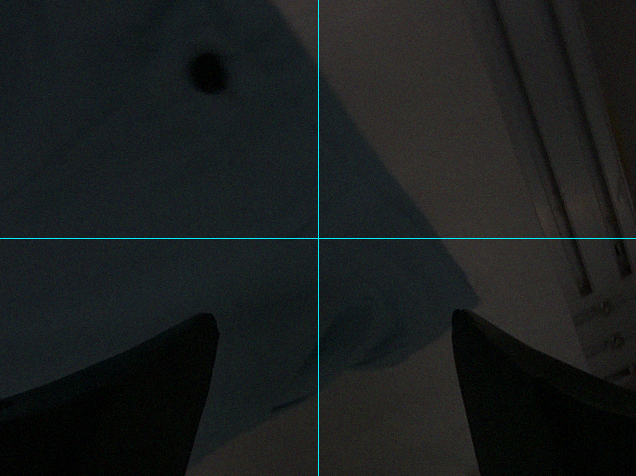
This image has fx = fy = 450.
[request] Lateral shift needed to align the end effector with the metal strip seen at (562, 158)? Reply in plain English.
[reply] Probably 131 millimetres right.
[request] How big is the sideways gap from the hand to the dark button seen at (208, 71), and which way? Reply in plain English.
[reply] Roughly 66 millimetres left.
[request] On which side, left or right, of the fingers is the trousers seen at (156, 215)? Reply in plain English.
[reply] It's left for the trousers seen at (156, 215).
